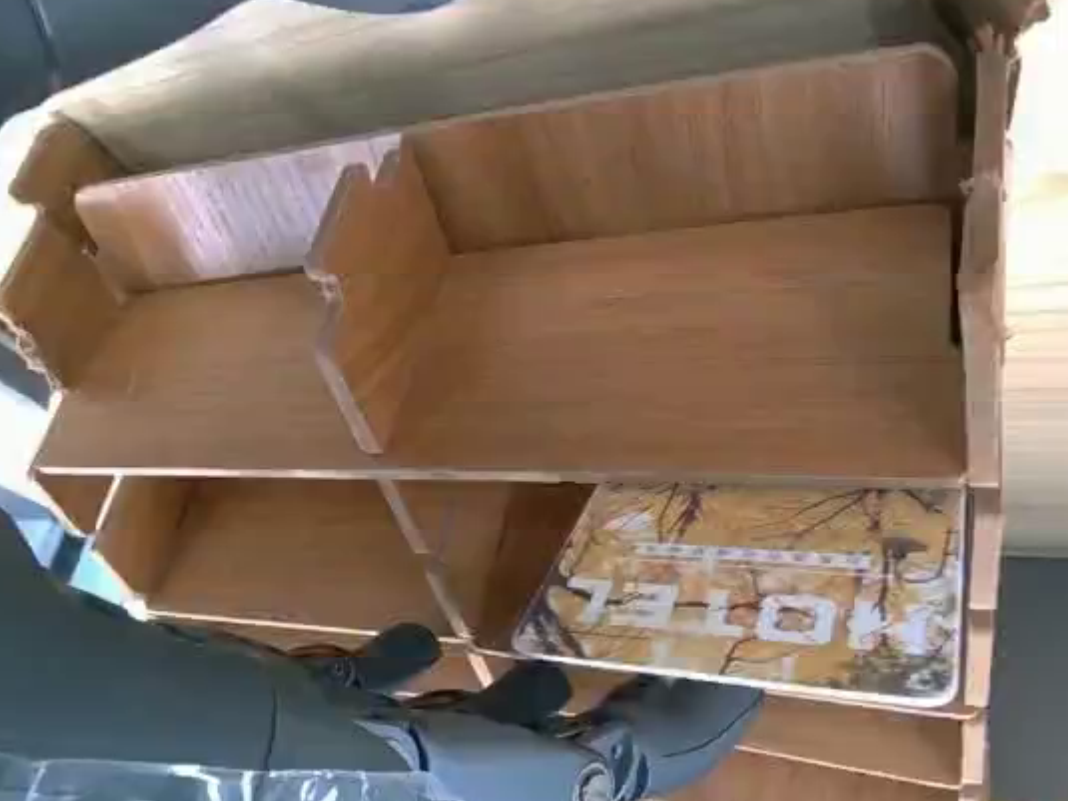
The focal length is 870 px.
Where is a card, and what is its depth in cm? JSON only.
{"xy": [755, 588], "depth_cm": 10.9}
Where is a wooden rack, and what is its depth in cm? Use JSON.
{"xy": [657, 346], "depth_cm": 14.2}
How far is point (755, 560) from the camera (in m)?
0.113
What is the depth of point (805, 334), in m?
0.132
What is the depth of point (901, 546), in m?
0.108
